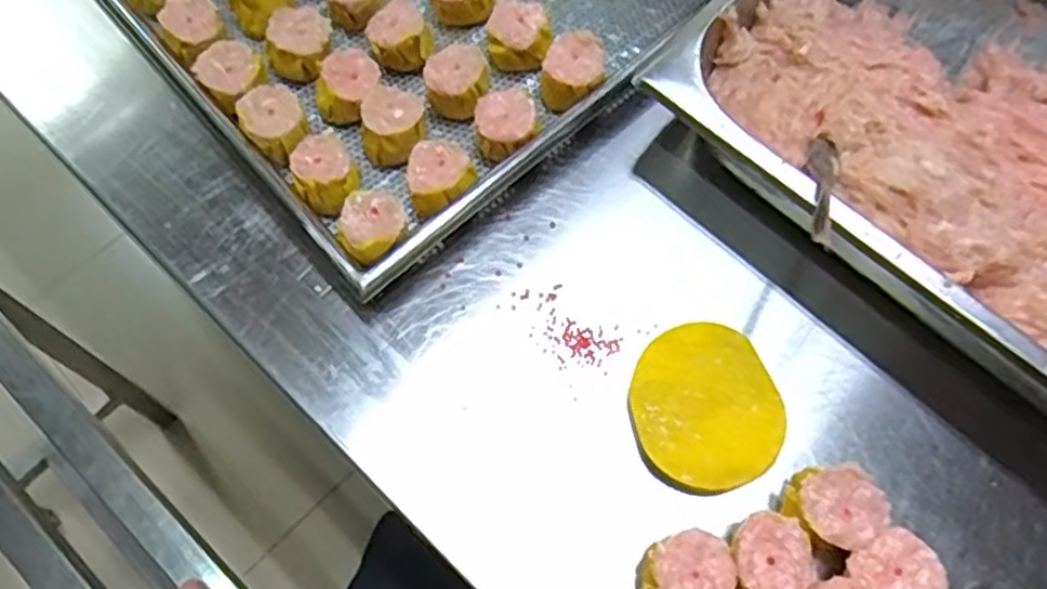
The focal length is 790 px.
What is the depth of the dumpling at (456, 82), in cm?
46.5
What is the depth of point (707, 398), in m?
0.38
